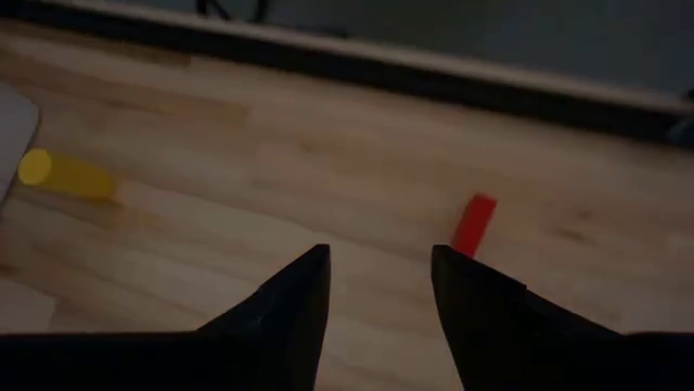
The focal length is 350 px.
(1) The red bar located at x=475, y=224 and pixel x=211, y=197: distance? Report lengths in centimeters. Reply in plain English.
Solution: The vector from the red bar located at x=475, y=224 to pixel x=211, y=197 has a length of 21.7 centimetres.
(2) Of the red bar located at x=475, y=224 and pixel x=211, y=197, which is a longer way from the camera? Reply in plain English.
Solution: Out of the red bar located at x=475, y=224 and pixel x=211, y=197, the one further from the camera is pixel x=211, y=197.
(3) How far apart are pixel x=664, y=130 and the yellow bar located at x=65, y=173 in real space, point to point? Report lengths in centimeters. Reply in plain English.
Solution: Taking depth into account, pixel x=664, y=130 and the yellow bar located at x=65, y=173 are 45.9 centimetres apart.
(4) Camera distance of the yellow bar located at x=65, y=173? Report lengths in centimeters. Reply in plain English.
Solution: The distance from the camera to the yellow bar located at x=65, y=173 is 28.0 centimetres.
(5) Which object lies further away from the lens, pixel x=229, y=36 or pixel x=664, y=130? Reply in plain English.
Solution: Between pixel x=229, y=36 and pixel x=664, y=130, the one lying at greater depth is pixel x=229, y=36.
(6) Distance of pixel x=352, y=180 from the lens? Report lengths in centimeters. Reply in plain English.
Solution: In camera coordinates, pixel x=352, y=180 has a depth of 28.9 centimetres.
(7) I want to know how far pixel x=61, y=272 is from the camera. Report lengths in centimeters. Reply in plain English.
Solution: The image puts pixel x=61, y=272 at a depth of 31.5 centimetres.
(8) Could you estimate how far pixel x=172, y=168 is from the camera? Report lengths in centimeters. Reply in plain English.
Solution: In camera coordinates, pixel x=172, y=168 has a depth of 31.7 centimetres.
